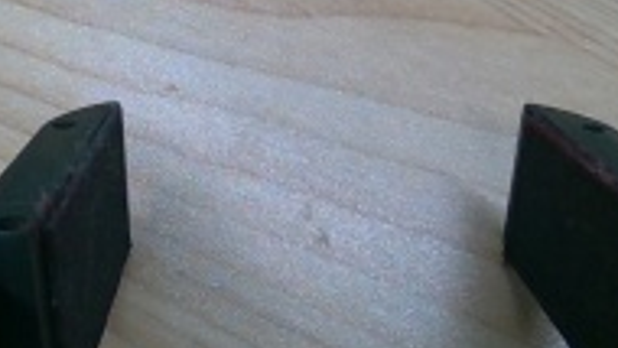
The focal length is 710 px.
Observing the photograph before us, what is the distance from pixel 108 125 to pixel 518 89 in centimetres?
7.5

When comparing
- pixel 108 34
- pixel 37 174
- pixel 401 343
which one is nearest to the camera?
pixel 37 174

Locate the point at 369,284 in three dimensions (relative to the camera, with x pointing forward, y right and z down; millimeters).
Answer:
(111, 9, 17)

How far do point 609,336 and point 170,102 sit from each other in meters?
0.077

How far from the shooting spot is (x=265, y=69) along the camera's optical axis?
126 millimetres

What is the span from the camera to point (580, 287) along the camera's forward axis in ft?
0.272

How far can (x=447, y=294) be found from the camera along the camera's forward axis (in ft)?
0.364

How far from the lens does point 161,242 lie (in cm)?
11.1

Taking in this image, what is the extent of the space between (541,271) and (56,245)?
6.0 centimetres

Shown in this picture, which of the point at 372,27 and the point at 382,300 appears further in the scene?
the point at 372,27

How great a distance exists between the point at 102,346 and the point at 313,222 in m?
0.037

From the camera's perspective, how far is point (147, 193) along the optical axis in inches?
4.51

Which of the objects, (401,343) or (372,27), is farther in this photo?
(372,27)

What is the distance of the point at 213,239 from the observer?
112 mm

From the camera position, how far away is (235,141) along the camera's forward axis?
4.71 inches

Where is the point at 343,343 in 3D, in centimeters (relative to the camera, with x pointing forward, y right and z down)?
(10.6, 0.5, 2.5)

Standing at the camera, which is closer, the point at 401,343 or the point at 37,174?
the point at 37,174

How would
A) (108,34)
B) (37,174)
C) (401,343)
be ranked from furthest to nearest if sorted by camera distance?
(108,34), (401,343), (37,174)

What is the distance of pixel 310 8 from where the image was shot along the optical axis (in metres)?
0.133

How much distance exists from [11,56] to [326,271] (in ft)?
0.225

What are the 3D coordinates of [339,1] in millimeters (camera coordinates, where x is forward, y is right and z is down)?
(133, 6, -33)

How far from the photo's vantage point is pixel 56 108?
12.0 centimetres

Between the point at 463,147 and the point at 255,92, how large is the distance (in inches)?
1.46
